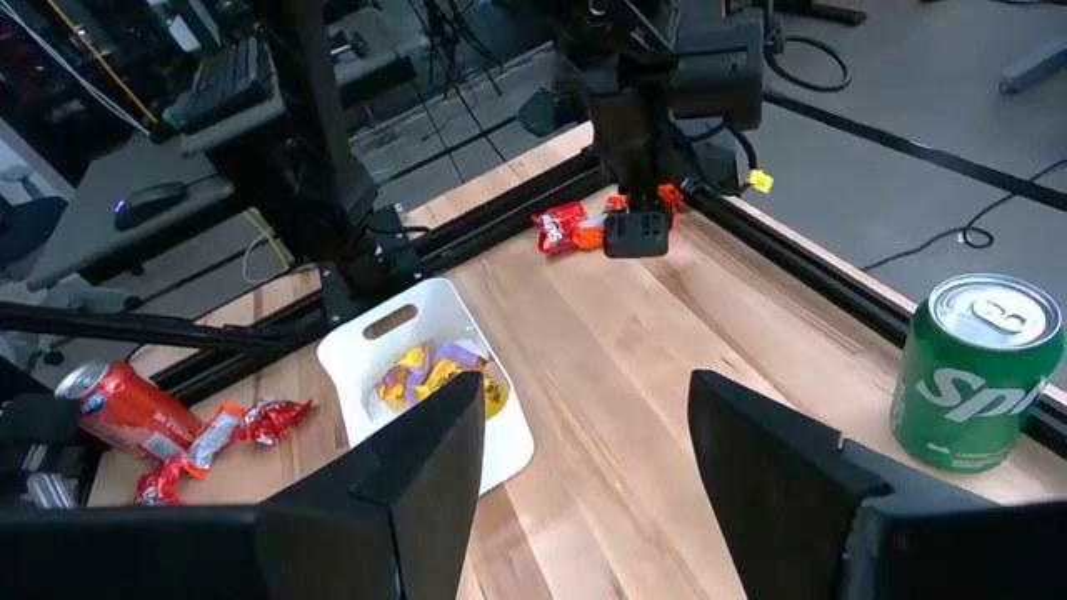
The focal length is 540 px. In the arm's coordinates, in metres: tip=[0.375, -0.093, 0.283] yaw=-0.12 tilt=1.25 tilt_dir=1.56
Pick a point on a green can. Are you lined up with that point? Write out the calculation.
Green can: pixel (984, 349)
Spot straight below the gripper: below the picture
Offset right in the picture ≈ 0.170 m
Offset up in the picture ≈ 0.120 m
Picture right, in the arm's axes = (cos(yaw), sin(yaw)) = (cos(-0.12), sin(-0.12)) = (0.993, -0.120)
Picture up, in the arm's axes = (-sin(yaw), cos(yaw)) = (0.120, 0.993)
Move = offset right × picture right + offset up × picture up = 0.170 × (0.993, -0.120) + 0.120 × (0.120, 0.993) = (0.183, 0.099) m
Goal = tip + move = (0.375, -0.093) + (0.183, 0.099) = (0.558, 0.006) m
Distance to move = √(0.183² + 0.099²) = 0.208 m
Lined up (within 0.02 m)? 0.208 ≥ 0.02, so no
